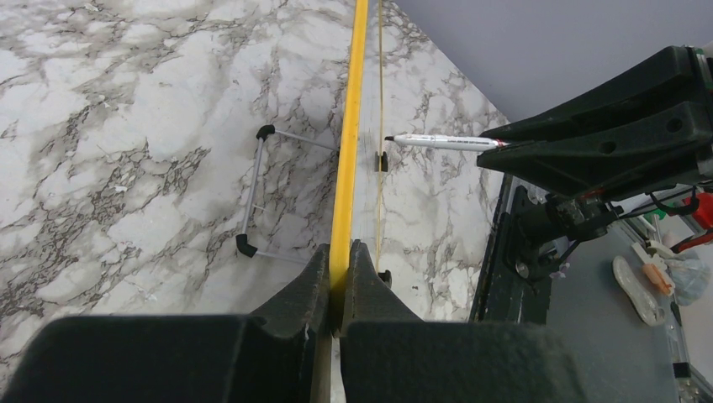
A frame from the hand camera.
Relative to the jaws, the side-to-side position of the marker at (478, 144) is 93 mm to the right.
From where the picture was taken, the marker at (478, 144) is about 260 mm away.
